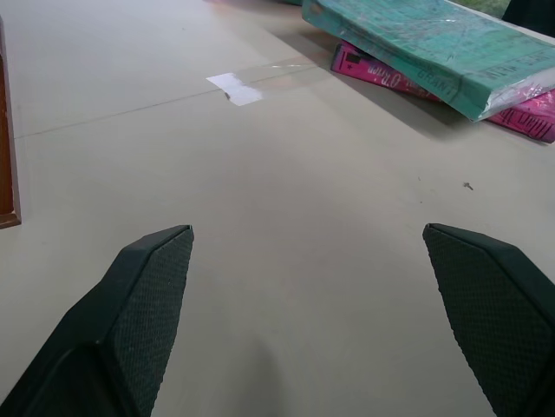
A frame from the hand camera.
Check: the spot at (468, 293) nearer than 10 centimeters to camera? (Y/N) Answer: Y
